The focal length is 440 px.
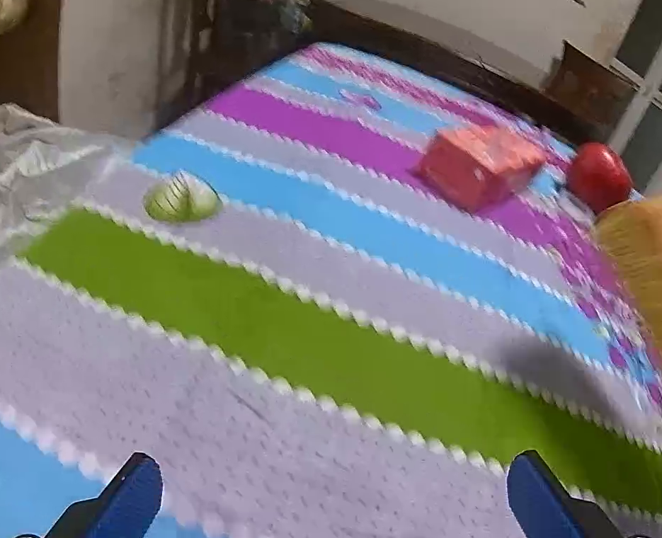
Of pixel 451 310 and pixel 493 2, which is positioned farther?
pixel 493 2

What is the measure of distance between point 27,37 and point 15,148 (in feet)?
1.063

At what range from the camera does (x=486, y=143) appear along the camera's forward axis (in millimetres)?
314

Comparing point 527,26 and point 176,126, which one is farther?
point 527,26

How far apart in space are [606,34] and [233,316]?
238.0 cm

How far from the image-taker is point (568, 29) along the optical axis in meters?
1.681

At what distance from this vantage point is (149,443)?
119mm

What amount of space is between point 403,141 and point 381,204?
11.7cm

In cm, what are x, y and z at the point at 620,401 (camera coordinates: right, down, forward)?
(16.4, 6.9, 19.7)

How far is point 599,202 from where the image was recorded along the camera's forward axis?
371 mm

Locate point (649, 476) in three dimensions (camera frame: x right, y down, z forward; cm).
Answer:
(16.9, 10.1, 16.2)

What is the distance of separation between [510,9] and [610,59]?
22.59 inches

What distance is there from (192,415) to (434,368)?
0.100 metres

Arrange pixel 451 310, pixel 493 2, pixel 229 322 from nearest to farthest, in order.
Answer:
pixel 229 322
pixel 451 310
pixel 493 2

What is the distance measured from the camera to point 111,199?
0.200 meters

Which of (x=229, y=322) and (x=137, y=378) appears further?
(x=229, y=322)

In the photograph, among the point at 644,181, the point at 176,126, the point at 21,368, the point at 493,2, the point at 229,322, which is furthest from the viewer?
the point at 644,181

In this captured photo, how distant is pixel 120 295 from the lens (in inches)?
6.24

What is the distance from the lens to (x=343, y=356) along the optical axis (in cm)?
16.8

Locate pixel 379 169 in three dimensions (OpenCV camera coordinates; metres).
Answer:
(0.034, -0.070, 0.299)

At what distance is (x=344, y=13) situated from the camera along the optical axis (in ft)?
3.264

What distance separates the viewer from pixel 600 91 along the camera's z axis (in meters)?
1.646

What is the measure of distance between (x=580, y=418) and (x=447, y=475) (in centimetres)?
9.0
